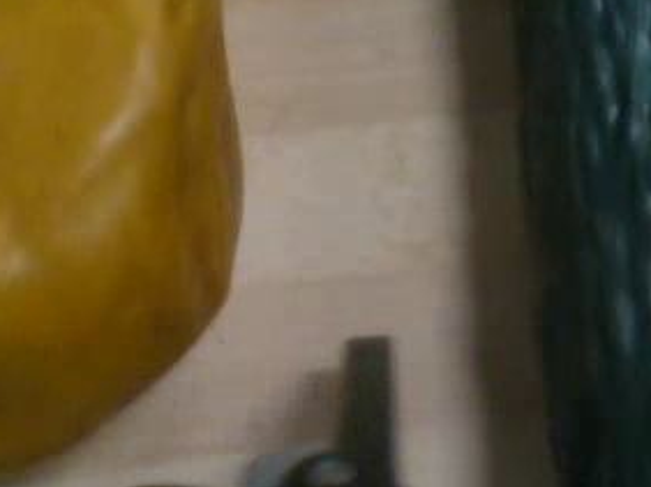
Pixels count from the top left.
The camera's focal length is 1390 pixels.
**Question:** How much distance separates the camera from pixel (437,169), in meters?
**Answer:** 0.218

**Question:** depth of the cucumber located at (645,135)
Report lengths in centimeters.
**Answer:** 18.3

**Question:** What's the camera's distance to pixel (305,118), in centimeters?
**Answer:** 21.8

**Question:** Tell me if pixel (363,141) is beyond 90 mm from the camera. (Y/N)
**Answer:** Y

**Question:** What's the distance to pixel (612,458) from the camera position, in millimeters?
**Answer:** 180

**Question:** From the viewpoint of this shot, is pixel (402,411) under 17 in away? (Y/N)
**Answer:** Y

